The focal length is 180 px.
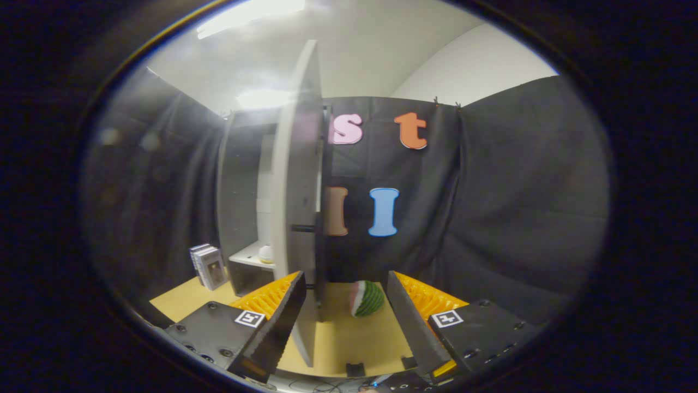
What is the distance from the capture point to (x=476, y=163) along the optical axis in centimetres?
68.7

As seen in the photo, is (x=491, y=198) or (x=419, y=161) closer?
(x=491, y=198)

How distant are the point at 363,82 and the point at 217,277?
7.686 feet

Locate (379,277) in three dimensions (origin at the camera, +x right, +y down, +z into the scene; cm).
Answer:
(14.0, 45.4, 88.5)

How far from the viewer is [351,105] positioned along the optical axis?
873 millimetres

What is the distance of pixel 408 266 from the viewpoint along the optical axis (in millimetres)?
864

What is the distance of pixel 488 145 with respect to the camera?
1.997ft

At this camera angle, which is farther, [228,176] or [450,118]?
[450,118]

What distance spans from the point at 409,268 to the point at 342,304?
0.407 m

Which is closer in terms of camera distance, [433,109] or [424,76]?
[433,109]

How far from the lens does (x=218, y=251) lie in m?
0.749

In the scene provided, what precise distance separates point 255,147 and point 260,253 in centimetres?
55.6

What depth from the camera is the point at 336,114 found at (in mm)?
887

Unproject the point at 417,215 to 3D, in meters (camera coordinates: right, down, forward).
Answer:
(0.309, 0.065, 0.830)

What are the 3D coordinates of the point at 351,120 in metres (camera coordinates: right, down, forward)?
(-0.010, -0.516, 0.871)

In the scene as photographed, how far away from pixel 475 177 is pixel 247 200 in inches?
41.67

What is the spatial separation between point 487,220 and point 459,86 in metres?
0.952

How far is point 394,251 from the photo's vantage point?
0.866m

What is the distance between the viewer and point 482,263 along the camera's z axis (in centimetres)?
58.2

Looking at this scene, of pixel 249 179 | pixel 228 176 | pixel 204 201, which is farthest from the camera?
pixel 204 201

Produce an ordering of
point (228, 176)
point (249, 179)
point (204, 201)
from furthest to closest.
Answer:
point (204, 201)
point (249, 179)
point (228, 176)

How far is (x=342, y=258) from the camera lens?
91.5 cm

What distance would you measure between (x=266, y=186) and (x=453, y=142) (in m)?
0.971
